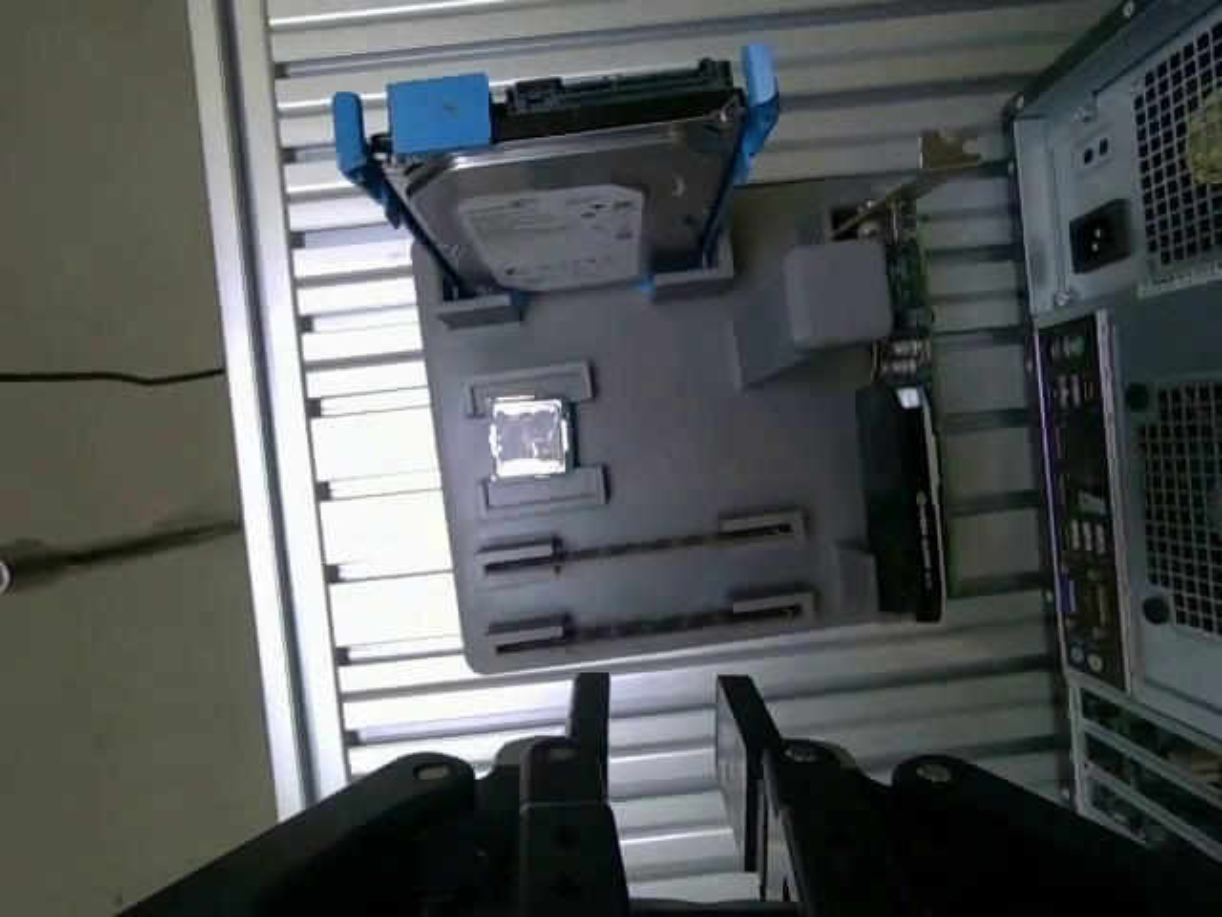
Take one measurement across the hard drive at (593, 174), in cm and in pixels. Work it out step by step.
Physical span: about 11.0 cm
Edge pixels: (373, 197), (749, 159)
Span in the image = sqrt((749 - 373)^2 + (197 - 159)^2) = 378 px
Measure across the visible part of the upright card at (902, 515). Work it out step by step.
Physical span: about 8.7 cm
Edge pixels: (891, 387), (911, 615)
Span in the image = sqrt((911 - 891)^2 + (615 - 387)^2) = 229 px
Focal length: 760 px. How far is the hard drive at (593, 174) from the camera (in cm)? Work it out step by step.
Depth = focal length * physical span / span in the image = 760 * 11.0 / 378 = 22.1 cm
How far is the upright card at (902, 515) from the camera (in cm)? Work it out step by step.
Depth = focal length * physical span / span in the image = 760 * 8.7 / 229 = 28.9 cm
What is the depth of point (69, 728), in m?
1.179
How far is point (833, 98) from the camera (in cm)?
35.4
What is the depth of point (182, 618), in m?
1.170
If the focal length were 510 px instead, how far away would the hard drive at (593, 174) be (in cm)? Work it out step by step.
Depth = focal length * physical span / span in the image = 510 * 11.0 / 378 = 14.8 cm
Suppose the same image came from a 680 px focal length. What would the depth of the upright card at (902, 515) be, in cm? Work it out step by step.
Depth = focal length * physical span / span in the image = 680 * 8.7 / 229 = 25.8 cm
